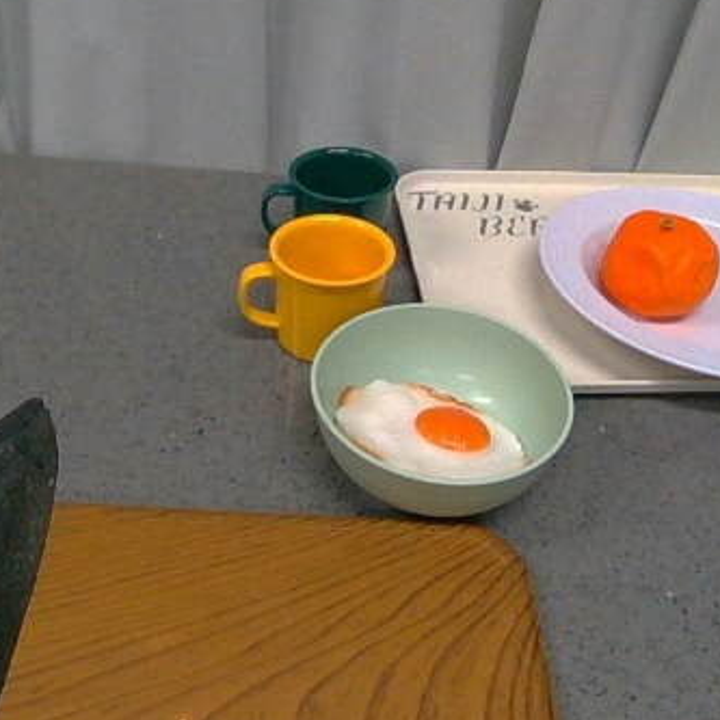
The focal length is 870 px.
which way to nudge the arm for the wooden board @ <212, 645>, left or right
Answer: left
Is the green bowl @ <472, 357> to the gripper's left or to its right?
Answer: right
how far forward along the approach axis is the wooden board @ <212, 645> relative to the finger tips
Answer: 16.1 centimeters
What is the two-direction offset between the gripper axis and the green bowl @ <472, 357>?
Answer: 7.4 centimeters right; 22.7 centimeters down
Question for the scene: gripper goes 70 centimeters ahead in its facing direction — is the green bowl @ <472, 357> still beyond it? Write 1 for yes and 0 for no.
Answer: 0
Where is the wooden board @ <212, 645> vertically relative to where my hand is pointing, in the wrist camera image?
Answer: 25.5 centimeters down
